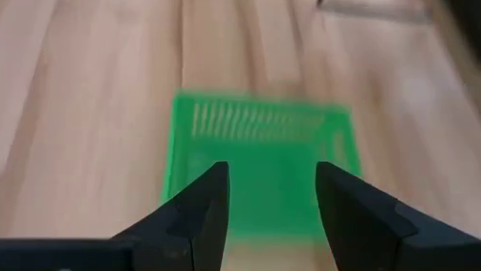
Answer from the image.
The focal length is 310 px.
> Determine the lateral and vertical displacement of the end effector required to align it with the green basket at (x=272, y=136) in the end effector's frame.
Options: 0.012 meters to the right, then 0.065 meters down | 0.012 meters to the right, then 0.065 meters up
0.012 meters to the right, then 0.065 meters down
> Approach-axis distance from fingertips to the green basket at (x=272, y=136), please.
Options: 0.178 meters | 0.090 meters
0.178 meters
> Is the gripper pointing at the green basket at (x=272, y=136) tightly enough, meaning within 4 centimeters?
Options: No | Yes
No
